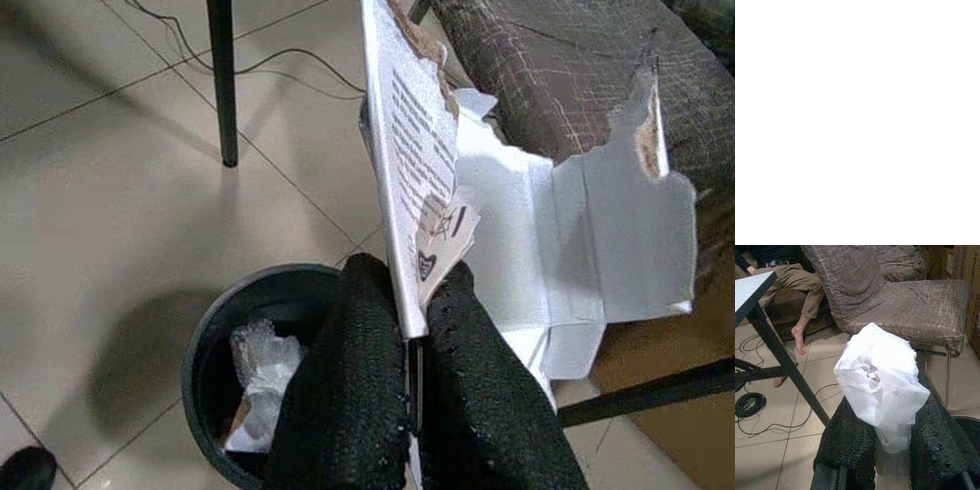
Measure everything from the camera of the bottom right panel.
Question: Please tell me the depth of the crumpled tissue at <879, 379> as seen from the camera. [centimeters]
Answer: About 6.6cm

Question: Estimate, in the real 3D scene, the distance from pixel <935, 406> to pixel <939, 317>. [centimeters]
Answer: About 65.8cm

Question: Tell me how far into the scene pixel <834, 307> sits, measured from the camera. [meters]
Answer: About 0.745m

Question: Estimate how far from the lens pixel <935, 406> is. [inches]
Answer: About 2.5in

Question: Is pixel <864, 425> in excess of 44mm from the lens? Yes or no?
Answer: Yes

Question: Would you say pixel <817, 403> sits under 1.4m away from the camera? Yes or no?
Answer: Yes

